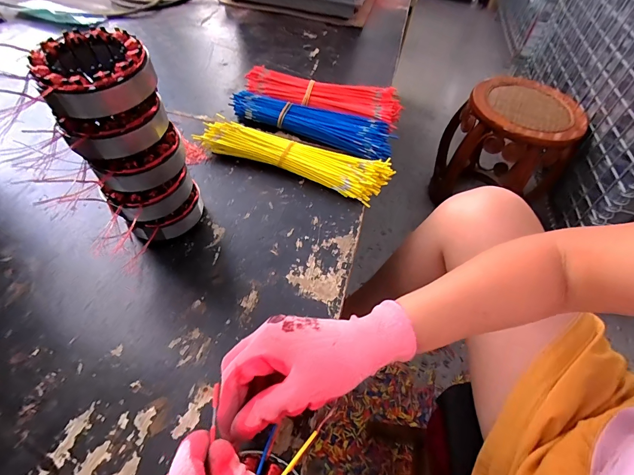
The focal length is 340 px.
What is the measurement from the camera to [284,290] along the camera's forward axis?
36.7 cm

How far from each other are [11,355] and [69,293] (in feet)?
0.225

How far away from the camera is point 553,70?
1.191 meters

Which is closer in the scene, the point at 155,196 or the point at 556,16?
the point at 155,196

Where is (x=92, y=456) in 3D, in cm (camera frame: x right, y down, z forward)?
(-17.8, 17.4, 27.1)

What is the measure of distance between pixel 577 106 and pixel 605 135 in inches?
6.54

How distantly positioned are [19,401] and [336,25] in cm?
82.4

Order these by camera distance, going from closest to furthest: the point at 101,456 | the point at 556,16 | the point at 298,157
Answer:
the point at 101,456 < the point at 298,157 < the point at 556,16

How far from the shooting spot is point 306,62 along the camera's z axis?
2.180ft

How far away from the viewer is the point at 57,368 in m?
0.310

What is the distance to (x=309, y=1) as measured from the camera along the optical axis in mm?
762

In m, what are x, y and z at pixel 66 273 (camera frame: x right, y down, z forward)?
(-0.269, 0.039, 0.367)

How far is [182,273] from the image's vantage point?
1.235 ft

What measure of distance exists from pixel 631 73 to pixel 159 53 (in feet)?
3.493

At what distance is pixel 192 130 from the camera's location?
51.9cm

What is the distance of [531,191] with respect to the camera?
44.28 inches

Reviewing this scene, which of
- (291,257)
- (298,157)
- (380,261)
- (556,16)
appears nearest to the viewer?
(291,257)

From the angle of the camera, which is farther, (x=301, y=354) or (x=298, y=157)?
(x=298, y=157)

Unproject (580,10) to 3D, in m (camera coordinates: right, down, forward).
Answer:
(0.835, -0.720, 1.090)

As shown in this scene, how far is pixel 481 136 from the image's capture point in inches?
37.18

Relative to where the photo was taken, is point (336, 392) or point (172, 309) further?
point (172, 309)

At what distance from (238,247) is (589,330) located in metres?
0.407

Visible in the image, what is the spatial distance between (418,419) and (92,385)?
2.441ft
